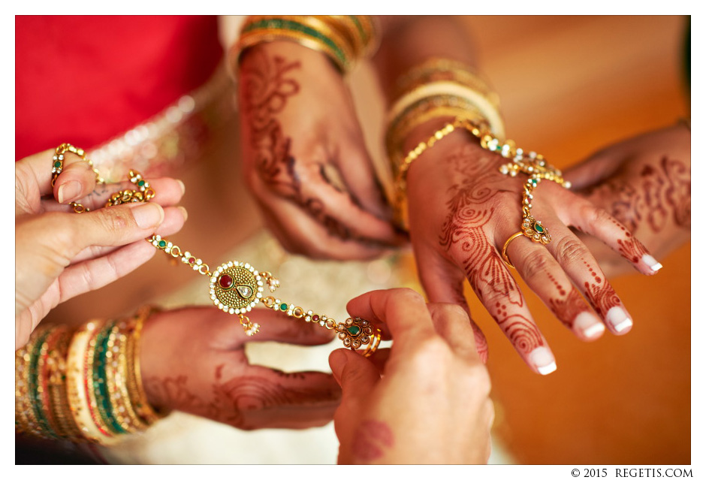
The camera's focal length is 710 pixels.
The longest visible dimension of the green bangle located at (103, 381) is 60 mm.
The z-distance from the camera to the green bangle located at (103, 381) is 407 mm.
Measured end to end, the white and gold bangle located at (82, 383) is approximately 63 mm.
